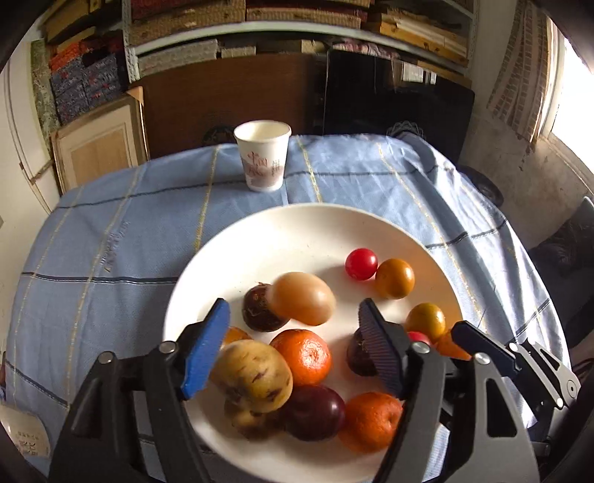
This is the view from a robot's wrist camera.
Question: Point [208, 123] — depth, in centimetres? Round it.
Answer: about 93 cm

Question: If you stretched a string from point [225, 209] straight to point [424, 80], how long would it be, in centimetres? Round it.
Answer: about 122 cm

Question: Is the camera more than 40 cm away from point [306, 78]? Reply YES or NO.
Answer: YES

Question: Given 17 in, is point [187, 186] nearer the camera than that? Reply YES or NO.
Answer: YES

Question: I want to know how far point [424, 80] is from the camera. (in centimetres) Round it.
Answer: about 80 cm

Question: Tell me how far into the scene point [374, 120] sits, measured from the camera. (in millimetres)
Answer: about 963 mm

